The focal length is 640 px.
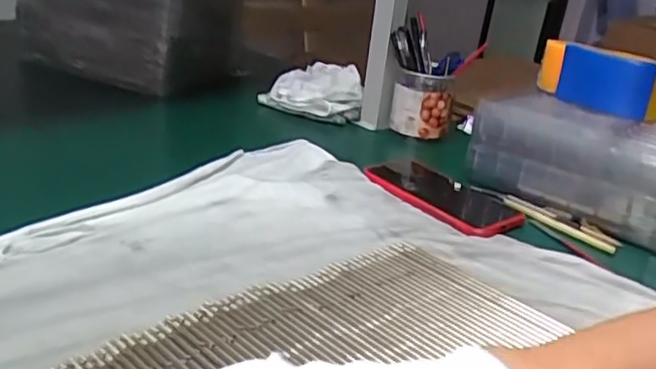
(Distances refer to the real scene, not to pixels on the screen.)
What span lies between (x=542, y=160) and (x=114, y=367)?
1.534ft

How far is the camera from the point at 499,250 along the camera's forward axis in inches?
21.67

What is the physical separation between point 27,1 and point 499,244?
0.71 meters

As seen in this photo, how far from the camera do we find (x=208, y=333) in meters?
0.42

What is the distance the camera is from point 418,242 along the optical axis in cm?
55.9

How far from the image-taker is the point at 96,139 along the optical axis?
0.92 meters

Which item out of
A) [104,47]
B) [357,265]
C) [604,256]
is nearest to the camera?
[357,265]

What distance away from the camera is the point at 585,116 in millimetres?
665

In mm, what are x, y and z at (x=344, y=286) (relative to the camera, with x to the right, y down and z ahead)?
(12, 78, 484)

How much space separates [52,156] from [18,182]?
0.08 m

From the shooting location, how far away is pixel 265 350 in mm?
410

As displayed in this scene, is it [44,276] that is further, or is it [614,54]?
[614,54]

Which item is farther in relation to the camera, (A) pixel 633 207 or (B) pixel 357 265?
(A) pixel 633 207

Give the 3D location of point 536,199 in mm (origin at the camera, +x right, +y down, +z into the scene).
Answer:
(220, 16, 675)

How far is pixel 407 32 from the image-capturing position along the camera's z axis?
761mm

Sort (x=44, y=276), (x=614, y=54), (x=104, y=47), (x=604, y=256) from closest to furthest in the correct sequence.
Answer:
(x=44, y=276)
(x=604, y=256)
(x=614, y=54)
(x=104, y=47)

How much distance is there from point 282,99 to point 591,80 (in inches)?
15.14

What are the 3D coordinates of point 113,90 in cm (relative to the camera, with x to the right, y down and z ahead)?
(-29.5, -12.9, 87.4)

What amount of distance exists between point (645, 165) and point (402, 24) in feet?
1.03

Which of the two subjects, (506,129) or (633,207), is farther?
(506,129)

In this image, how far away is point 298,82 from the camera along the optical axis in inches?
34.30

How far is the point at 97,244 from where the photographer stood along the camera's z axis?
1.652ft

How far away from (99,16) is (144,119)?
144 millimetres
